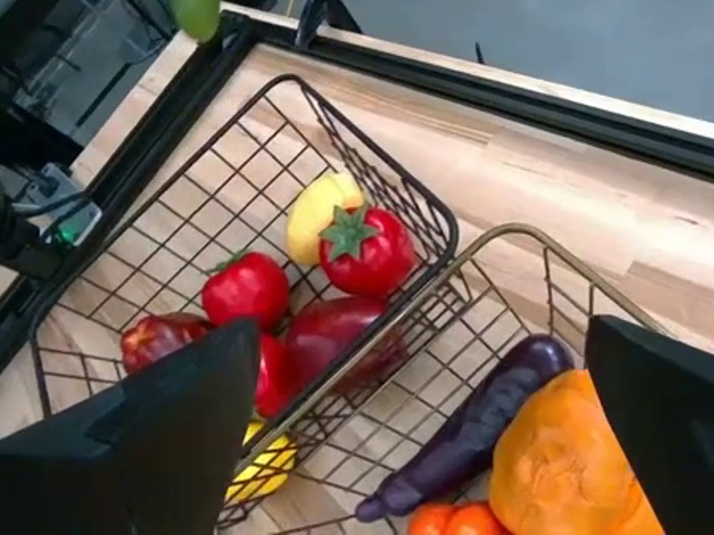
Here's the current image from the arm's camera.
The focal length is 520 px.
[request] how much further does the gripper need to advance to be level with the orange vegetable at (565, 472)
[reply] About 9.6 cm along the axis.
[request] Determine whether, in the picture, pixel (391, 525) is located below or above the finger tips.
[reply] In the picture, pixel (391, 525) is below the finger tips.
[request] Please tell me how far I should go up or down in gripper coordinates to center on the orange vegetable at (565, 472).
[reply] The gripper should go 12.8 cm down.
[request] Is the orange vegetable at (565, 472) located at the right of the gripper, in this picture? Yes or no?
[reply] Yes.
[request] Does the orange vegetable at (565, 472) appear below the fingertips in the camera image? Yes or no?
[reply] Yes.
